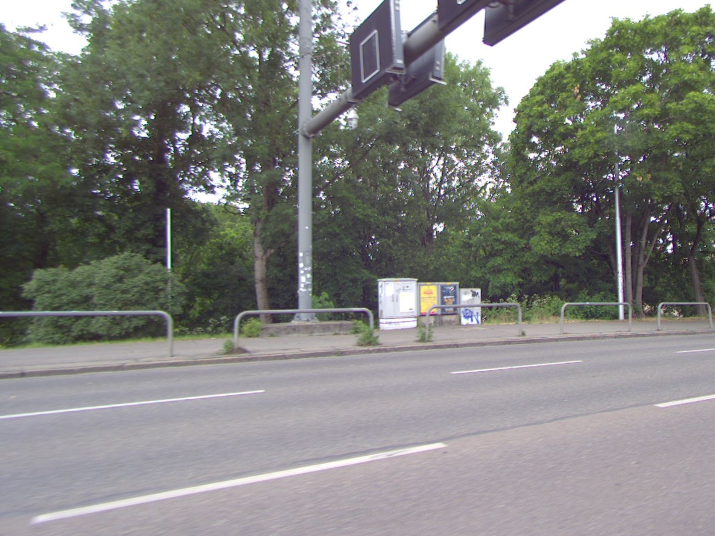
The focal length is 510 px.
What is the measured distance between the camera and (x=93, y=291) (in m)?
13.1

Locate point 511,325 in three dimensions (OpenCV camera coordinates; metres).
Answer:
(4.52, 1.63, 14.57)

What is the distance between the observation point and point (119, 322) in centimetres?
1317

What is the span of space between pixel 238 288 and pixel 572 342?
61.4ft

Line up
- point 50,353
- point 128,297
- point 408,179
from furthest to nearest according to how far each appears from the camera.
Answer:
point 408,179 > point 128,297 > point 50,353

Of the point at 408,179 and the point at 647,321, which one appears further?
the point at 408,179

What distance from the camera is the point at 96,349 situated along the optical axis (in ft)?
34.4

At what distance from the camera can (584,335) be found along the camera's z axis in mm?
13562

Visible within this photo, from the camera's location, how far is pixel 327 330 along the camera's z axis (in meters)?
14.0

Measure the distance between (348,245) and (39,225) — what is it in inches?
552

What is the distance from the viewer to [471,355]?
9.98 metres

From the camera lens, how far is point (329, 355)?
10165 mm

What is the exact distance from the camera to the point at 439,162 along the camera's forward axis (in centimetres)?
3390

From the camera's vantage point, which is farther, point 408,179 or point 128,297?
point 408,179

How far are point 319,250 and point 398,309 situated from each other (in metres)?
14.5

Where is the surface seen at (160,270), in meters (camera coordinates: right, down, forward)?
(-5.26, 0.07, 14.51)

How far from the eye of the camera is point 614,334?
45.5ft

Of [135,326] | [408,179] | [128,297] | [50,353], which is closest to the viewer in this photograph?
[50,353]

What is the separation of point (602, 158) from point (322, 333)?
43.1 feet

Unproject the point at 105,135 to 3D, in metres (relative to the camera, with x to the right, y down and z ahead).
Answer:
(-9.04, -4.61, 19.74)

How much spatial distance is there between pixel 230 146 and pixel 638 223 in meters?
18.8

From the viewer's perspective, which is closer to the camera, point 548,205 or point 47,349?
point 47,349

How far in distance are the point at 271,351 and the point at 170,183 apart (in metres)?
17.3
